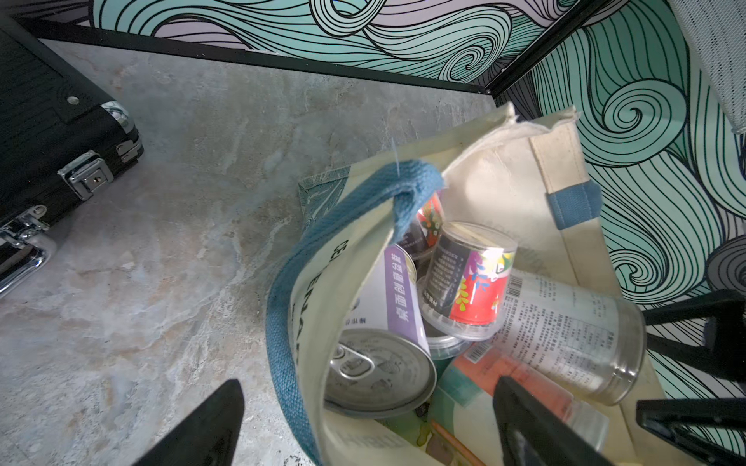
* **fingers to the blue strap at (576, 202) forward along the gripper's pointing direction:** 0.175 m.
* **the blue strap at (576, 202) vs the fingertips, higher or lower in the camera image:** Higher.
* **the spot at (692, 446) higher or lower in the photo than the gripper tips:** Lower.
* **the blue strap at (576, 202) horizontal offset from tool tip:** 0.200 m right.
